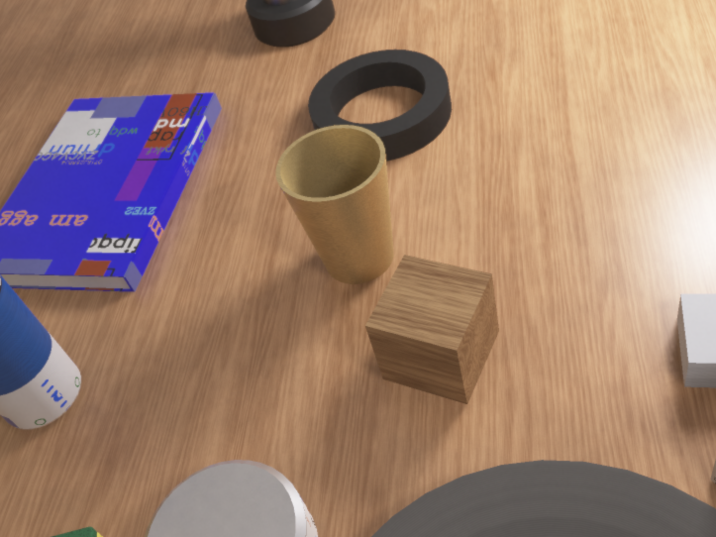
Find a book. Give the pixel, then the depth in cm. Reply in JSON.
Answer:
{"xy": [100, 192], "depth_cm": 62.0}

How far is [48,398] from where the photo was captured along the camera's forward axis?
0.49 m

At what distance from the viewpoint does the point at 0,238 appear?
23.98 inches

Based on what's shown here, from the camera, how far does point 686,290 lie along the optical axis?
471 millimetres

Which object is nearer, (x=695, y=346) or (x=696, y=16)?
(x=695, y=346)

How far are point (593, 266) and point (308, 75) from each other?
322 millimetres

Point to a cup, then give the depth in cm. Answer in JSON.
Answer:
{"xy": [349, 216], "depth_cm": 47.0}

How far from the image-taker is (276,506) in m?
0.40

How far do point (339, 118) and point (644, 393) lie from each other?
0.30 metres

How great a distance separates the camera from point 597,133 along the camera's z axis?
57.4cm

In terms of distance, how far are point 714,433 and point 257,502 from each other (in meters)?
0.24

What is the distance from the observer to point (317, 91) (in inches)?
25.08

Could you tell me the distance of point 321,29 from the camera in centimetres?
72.8

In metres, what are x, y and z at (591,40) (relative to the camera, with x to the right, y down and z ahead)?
(0.190, -0.185, 0.647)

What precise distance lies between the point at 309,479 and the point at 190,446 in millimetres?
79

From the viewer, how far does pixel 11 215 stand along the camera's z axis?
24.60 inches

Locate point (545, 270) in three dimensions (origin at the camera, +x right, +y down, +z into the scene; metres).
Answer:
(0.118, 0.002, 0.502)

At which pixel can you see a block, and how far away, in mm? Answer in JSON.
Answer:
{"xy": [435, 327], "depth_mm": 425}
